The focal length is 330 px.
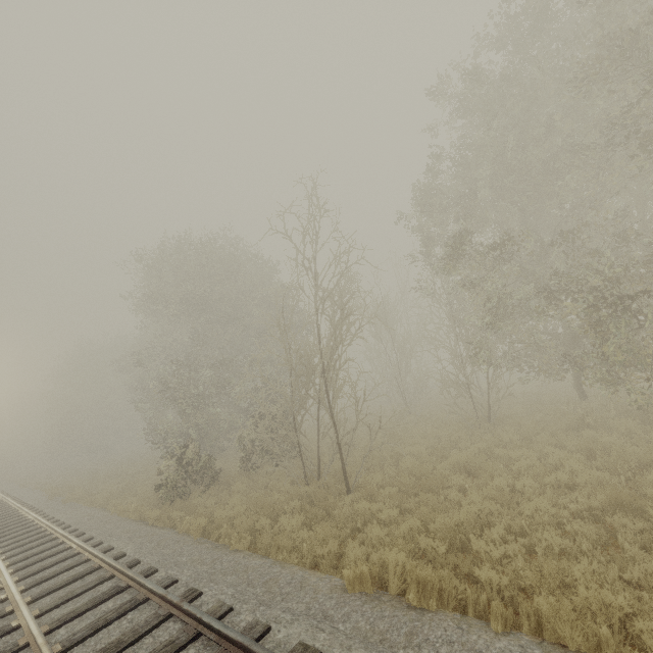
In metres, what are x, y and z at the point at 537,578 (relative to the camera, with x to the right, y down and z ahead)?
(3.02, 3.61, 4.68)

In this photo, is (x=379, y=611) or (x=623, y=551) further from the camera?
(x=623, y=551)

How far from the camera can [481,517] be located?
23.0 feet

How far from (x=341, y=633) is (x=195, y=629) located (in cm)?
226

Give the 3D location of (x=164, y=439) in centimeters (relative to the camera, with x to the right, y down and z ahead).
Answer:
(-932, 650, 1881)

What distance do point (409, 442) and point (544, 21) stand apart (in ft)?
56.6

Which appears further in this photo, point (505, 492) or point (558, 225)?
point (558, 225)

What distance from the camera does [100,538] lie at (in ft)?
33.4

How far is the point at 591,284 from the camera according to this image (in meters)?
10.1

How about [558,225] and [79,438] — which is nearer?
[558,225]

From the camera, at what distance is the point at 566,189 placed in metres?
12.0

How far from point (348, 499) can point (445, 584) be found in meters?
4.85

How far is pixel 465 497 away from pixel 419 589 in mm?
4738

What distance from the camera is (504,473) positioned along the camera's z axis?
8758 millimetres

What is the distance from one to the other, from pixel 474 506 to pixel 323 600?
3.66m

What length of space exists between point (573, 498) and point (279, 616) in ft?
21.0

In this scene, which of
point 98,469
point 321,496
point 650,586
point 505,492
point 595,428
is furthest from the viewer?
point 98,469

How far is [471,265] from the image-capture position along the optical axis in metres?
12.9

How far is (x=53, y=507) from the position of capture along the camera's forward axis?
55.8ft

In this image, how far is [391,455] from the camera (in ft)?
41.6

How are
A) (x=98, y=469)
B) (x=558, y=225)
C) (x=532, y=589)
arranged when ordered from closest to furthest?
(x=532, y=589) < (x=558, y=225) < (x=98, y=469)

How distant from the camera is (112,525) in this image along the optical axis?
11633mm
